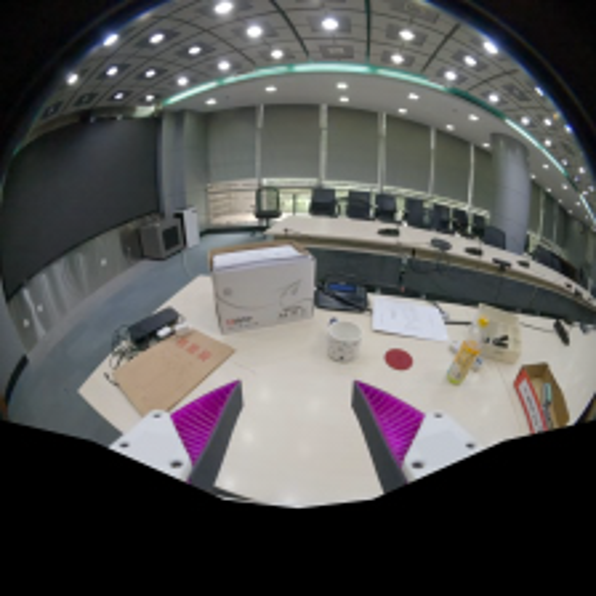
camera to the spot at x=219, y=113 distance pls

3865 mm.

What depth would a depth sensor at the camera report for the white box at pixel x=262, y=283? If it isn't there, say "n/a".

680 mm.

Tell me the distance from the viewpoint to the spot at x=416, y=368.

589 mm.

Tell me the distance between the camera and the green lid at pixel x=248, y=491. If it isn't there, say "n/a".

n/a

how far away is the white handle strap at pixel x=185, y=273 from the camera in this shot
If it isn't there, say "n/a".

n/a

